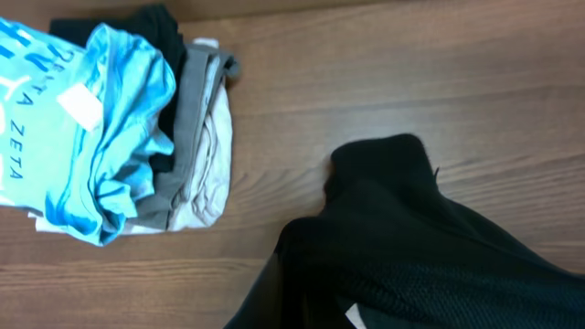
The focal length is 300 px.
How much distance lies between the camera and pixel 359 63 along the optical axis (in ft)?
1.489

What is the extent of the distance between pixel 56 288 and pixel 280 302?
0.538m

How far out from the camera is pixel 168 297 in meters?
0.428

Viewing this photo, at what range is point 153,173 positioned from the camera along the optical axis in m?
0.347

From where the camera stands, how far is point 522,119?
0.424 metres

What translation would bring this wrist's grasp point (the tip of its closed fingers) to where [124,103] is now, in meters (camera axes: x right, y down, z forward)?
(-0.159, -0.092, 0.184)

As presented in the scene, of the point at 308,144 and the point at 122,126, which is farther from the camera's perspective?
the point at 308,144

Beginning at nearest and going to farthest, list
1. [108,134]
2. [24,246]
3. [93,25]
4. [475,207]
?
1. [108,134]
2. [93,25]
3. [475,207]
4. [24,246]

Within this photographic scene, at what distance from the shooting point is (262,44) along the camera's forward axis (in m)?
0.470

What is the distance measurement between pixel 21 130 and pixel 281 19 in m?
0.368

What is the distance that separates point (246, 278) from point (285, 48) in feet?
1.152

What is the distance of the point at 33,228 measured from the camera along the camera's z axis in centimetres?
45.7

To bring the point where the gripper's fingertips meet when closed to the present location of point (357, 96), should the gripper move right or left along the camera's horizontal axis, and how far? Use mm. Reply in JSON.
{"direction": "right", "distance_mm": 97}

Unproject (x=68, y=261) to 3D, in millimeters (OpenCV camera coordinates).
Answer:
(-342, 147, 446)

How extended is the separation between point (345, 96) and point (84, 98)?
12.83 inches

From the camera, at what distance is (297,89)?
0.456m

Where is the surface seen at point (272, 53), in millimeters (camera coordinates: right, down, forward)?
(-33, -176, 467)

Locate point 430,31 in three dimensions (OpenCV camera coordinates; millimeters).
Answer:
(211, -205, 452)

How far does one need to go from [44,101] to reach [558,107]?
631 millimetres

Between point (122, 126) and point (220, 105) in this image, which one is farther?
point (220, 105)

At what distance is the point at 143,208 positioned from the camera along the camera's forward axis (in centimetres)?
34.8

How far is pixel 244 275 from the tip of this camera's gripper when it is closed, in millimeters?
358

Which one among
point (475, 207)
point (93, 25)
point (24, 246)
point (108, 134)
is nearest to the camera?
point (108, 134)

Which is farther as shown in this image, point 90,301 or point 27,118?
point 90,301

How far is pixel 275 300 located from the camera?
0.214 feet

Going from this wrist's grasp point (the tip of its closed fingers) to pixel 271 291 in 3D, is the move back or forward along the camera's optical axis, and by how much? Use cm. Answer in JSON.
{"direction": "back", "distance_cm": 2.7}

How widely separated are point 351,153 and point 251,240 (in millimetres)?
191
